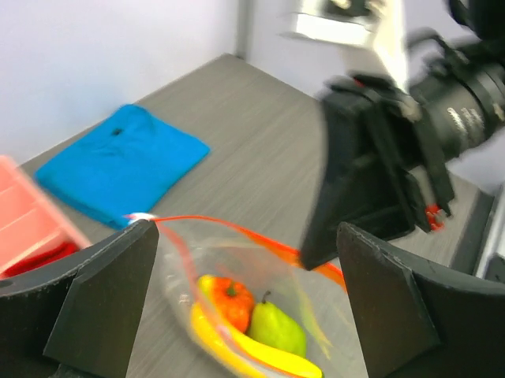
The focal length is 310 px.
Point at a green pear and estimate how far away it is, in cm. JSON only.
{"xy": [272, 328], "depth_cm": 35.6}
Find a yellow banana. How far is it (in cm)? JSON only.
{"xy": [292, 364], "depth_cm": 32.5}
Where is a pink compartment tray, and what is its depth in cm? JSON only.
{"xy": [34, 227], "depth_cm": 44.9}
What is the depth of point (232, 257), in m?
0.489
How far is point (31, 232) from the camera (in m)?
0.451
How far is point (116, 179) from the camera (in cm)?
53.2
